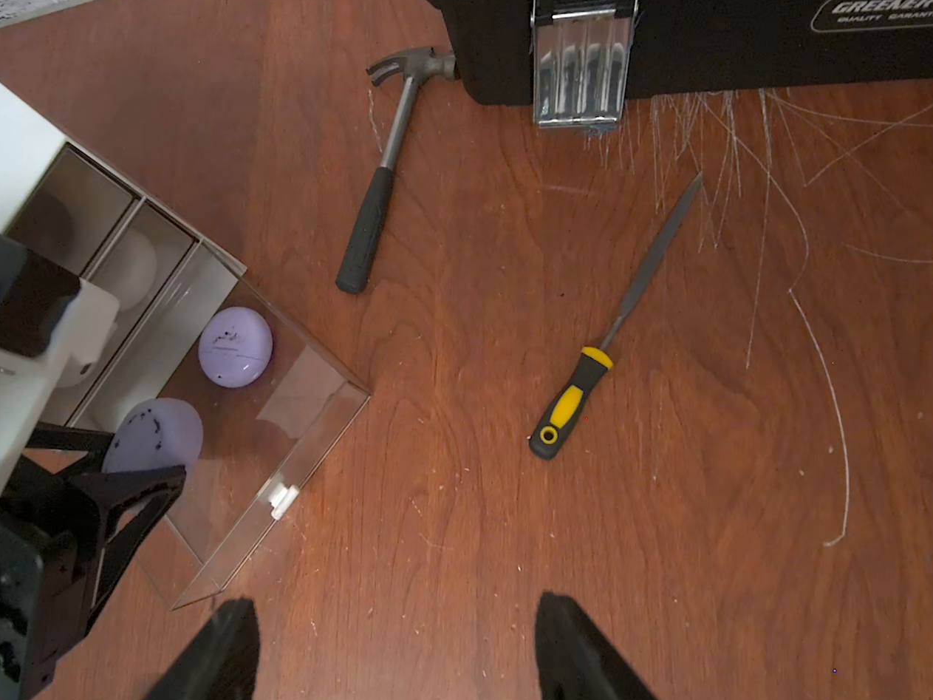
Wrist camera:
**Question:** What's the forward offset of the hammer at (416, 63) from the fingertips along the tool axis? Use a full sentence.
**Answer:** Measured along the approach axis, the fingertips are short of the hammer at (416, 63) by 31.9 centimeters.

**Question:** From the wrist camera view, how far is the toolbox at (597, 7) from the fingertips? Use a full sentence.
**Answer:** The distance from the fingertips to the toolbox at (597, 7) is 25.5 centimeters.

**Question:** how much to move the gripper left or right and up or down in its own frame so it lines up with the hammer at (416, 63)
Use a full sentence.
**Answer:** The sideways and vertical offset from the gripper's axis to the hammer at (416, 63) is 0.7 centimeters right and 9.7 centimeters up.

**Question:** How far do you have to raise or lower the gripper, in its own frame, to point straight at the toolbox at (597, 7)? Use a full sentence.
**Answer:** The up/down offset of the toolbox at (597, 7) from the tool axis, in the end effector's frame, is 11.6 centimeters up.

